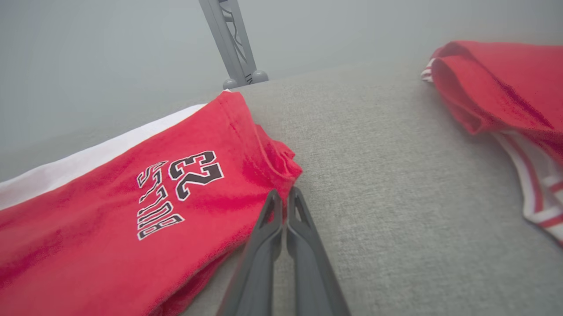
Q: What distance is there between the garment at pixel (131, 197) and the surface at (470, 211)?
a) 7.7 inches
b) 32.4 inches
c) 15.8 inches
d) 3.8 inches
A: a
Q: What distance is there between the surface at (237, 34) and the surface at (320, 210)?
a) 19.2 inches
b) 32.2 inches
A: a
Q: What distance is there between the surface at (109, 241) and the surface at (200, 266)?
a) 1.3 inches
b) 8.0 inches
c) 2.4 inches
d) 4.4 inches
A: c
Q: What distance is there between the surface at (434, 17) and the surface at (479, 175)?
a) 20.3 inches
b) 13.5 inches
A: a
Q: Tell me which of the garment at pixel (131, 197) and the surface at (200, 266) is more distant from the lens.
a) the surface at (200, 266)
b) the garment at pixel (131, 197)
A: b
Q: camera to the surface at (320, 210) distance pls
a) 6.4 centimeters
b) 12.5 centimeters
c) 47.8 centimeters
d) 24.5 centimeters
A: b
